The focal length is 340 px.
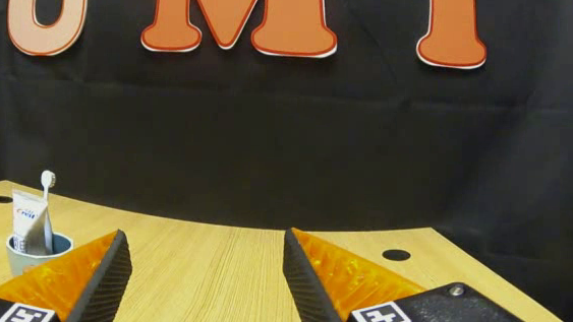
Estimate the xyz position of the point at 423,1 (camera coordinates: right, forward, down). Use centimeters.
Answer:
(28.9, 54.8, -32.7)

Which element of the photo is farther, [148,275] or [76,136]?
[76,136]

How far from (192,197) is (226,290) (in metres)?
0.277

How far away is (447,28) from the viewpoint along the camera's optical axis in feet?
1.839

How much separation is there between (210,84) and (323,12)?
0.855ft

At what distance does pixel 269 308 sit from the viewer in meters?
0.401

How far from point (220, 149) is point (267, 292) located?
1.045 feet

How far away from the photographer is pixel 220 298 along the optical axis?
1.346ft

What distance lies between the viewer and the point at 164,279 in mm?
431

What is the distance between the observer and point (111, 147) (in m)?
0.631

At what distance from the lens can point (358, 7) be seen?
555mm

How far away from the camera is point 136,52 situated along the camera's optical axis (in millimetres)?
578

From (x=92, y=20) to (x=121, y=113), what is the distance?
0.242 metres

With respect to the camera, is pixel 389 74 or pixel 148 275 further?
pixel 389 74

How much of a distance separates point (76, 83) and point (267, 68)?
1.343 ft

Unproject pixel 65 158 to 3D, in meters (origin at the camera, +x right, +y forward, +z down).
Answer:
(-0.492, 0.642, 0.007)

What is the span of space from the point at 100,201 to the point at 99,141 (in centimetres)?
16.1

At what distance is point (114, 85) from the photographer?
0.595 m

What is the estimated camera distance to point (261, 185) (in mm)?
649

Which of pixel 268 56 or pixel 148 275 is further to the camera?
pixel 268 56

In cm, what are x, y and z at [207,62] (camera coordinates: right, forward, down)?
(-14.2, 58.4, -20.8)
